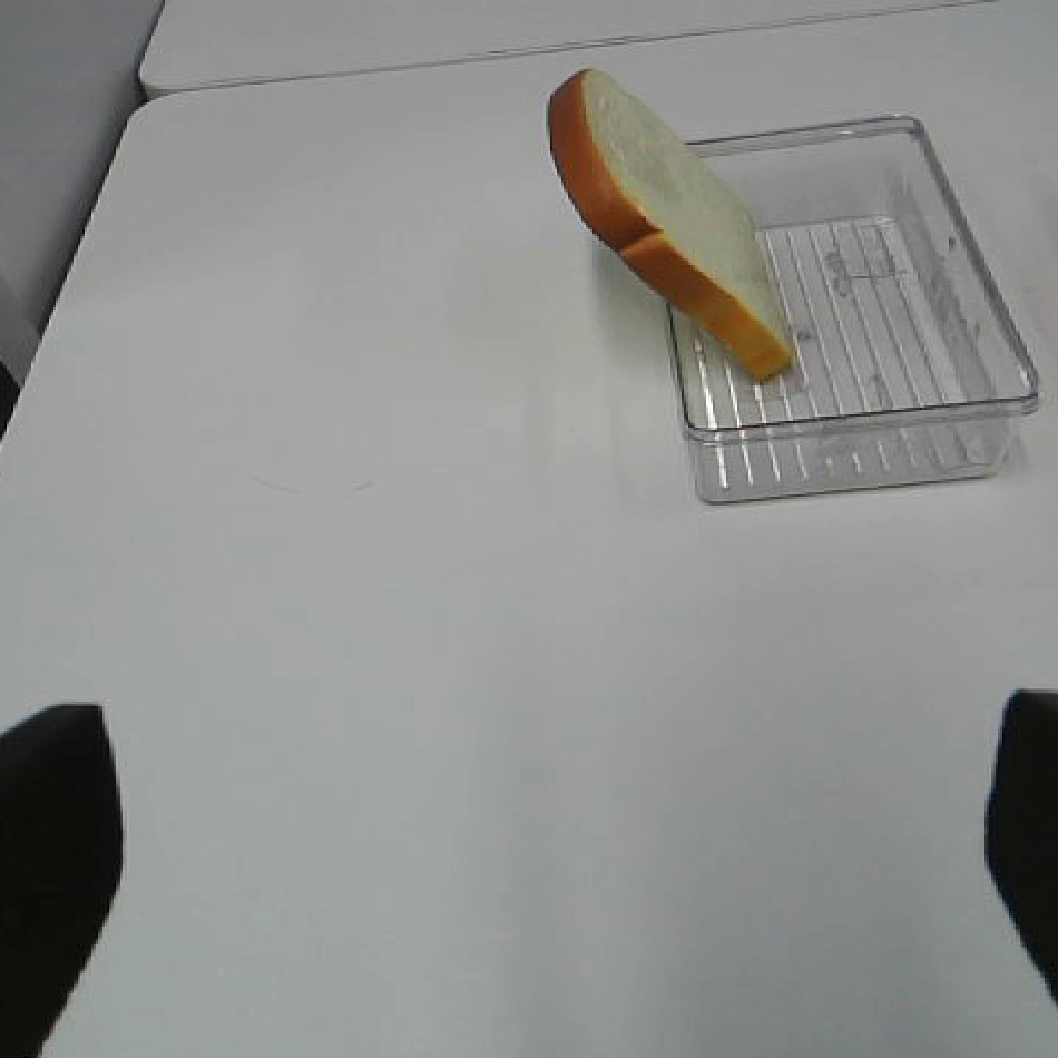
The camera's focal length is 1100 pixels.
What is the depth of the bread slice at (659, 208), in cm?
46.8
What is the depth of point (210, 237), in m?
0.596
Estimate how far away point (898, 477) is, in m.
0.441
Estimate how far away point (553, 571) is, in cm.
43.5
